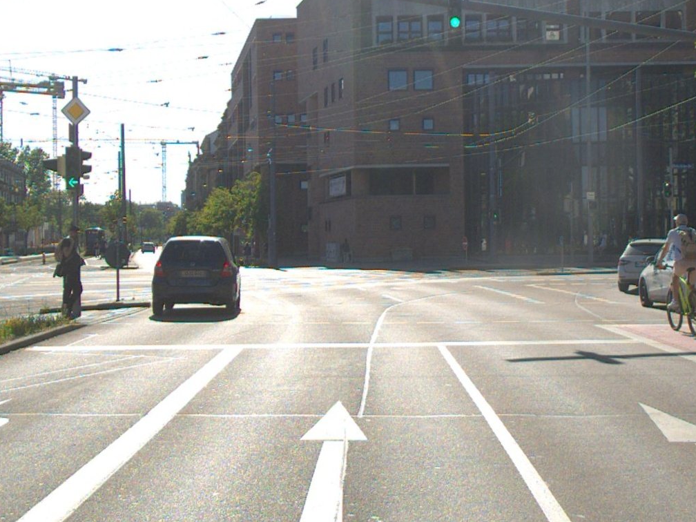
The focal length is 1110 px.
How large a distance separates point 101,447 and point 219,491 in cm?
192

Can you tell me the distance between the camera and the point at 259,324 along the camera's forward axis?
19458 millimetres

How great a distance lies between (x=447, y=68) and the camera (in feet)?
257

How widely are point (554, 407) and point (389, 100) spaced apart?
2740 inches

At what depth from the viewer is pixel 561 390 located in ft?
36.4

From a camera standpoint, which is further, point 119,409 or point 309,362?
point 309,362

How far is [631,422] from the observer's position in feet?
30.0

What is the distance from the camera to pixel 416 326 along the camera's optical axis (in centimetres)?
1921

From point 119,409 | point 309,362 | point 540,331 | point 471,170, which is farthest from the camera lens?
point 471,170

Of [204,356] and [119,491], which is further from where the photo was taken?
[204,356]

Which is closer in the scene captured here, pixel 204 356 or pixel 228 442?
pixel 228 442

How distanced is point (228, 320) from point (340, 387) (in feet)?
29.4

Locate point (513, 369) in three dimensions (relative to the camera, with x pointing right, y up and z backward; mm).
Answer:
(1908, -1195, -12794)

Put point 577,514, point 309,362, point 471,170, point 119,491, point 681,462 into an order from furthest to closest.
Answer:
point 471,170 > point 309,362 > point 681,462 > point 119,491 > point 577,514

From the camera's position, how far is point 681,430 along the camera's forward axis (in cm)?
876

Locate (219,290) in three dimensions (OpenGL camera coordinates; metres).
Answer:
(-2.48, -0.54, -21.77)

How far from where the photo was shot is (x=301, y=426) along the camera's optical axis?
9.12m

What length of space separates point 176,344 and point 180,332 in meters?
1.90

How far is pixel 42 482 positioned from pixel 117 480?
0.46 meters

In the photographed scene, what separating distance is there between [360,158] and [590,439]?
70902 millimetres

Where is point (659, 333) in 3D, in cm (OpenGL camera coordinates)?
(489, -109, -1726)

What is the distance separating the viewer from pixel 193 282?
21732 millimetres

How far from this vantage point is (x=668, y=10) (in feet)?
254
